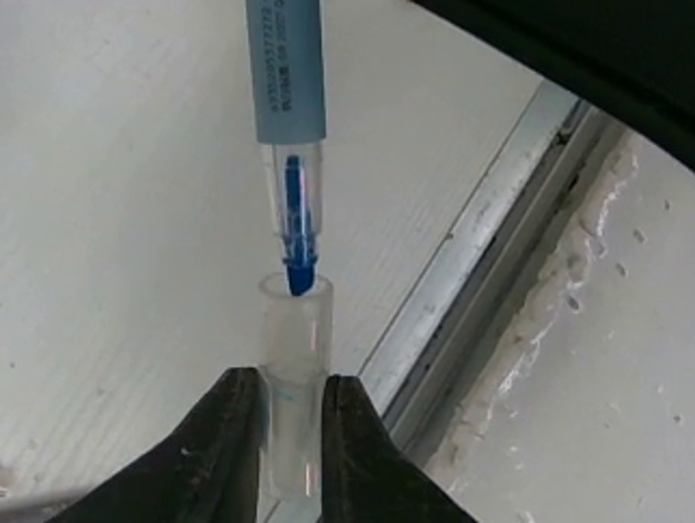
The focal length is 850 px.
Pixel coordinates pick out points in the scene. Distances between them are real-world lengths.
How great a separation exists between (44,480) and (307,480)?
141 millimetres

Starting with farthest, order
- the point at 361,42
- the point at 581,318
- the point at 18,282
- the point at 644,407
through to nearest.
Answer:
1. the point at 644,407
2. the point at 581,318
3. the point at 361,42
4. the point at 18,282

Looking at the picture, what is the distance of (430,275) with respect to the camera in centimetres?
32.7

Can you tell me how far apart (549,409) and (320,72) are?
0.896 ft

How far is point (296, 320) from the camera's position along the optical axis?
13.8cm

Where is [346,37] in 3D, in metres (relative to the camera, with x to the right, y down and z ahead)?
(-0.001, -0.077, 0.294)

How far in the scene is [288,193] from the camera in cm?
13.2

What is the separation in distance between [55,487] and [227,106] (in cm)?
13.2

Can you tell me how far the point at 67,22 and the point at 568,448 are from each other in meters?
0.270

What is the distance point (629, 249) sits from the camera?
38.1cm

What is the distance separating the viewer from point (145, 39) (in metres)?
0.258

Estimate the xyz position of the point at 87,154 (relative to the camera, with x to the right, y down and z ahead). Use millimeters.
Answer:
(-78, -32, 253)

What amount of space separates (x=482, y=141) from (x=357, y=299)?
0.263 feet

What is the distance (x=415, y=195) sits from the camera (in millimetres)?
317

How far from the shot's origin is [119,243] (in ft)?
0.855

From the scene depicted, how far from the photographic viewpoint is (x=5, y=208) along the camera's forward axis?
242 mm

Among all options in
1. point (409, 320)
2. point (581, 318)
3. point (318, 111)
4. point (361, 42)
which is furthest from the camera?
point (581, 318)

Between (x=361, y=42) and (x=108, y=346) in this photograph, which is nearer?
(x=108, y=346)

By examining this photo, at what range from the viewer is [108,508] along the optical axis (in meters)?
0.084

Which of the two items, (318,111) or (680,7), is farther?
(318,111)

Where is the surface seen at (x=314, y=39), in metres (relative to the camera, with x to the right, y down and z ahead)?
(-0.005, -0.032, 0.124)

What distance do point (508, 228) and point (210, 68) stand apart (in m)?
0.141

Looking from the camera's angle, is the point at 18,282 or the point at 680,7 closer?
the point at 680,7
